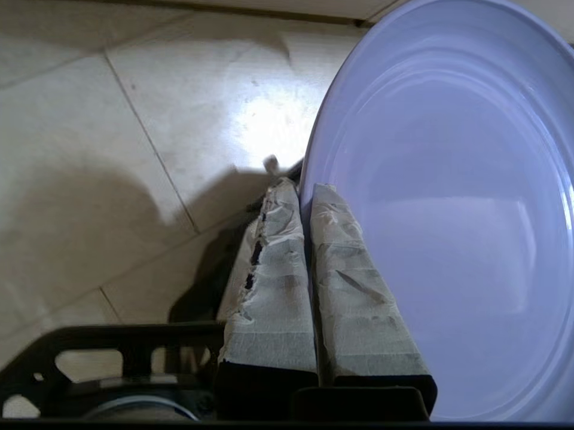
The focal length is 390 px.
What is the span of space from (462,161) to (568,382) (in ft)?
0.371

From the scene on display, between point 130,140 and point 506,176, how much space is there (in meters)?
0.556

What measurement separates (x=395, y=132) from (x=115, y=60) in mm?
557

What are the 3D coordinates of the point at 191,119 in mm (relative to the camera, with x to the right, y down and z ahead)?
(-157, -157, 634)

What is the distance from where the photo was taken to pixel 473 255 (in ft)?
0.585

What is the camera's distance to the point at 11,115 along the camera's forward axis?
543 millimetres

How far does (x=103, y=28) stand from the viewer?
0.569 meters

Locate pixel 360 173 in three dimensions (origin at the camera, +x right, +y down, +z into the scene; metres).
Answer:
(0.028, -0.016, 0.153)

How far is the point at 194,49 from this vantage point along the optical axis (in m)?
0.619

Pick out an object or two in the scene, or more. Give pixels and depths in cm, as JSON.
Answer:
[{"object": "round matte lavender plate", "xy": [479, 227], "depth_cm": 18.0}]

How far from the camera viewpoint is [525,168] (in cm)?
19.0

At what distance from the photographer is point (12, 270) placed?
1.868 ft

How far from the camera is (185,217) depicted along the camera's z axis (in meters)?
0.653

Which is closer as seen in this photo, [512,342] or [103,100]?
[512,342]

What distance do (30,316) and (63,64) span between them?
38.9 cm

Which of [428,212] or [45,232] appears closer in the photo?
[428,212]

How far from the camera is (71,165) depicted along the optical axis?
0.580m

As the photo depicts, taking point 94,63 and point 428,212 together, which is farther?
point 94,63
